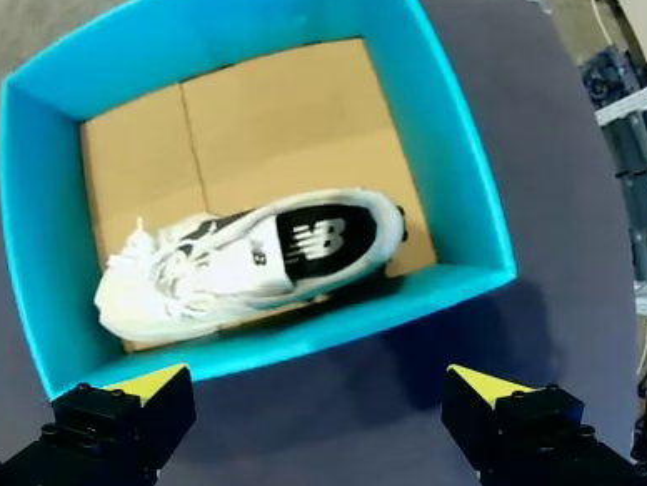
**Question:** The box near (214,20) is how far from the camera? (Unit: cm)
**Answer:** 26.8 centimetres.

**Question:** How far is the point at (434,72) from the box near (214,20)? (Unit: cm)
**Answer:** 20.3 centimetres.

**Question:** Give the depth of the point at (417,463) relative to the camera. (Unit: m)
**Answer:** 0.348 metres.

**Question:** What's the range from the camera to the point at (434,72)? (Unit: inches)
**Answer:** 9.0 inches.

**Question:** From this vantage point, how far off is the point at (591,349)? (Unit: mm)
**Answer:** 358 millimetres.

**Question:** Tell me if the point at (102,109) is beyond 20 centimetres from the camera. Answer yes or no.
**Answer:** Yes.

